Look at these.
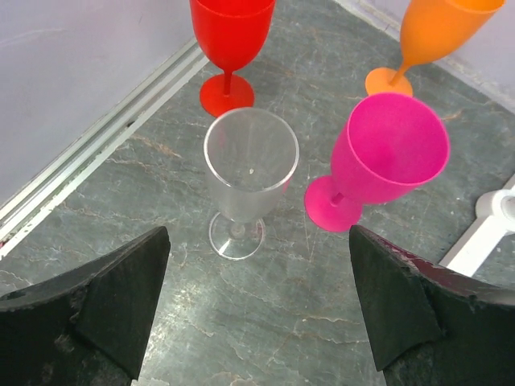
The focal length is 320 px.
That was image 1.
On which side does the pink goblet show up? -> Right
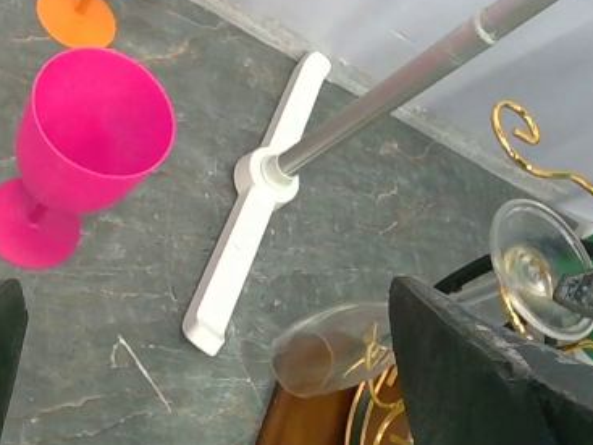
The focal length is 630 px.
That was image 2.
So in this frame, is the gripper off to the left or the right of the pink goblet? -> Right
